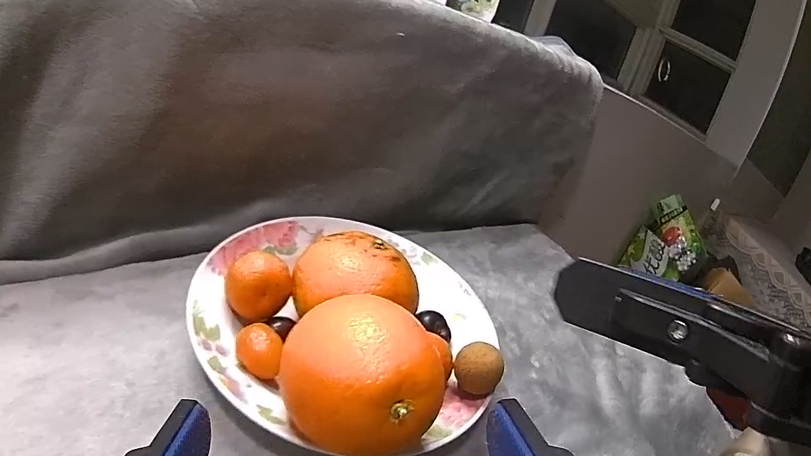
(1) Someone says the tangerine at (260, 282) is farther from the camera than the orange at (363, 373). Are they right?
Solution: yes
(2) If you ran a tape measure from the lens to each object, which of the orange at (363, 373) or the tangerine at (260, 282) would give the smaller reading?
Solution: the orange
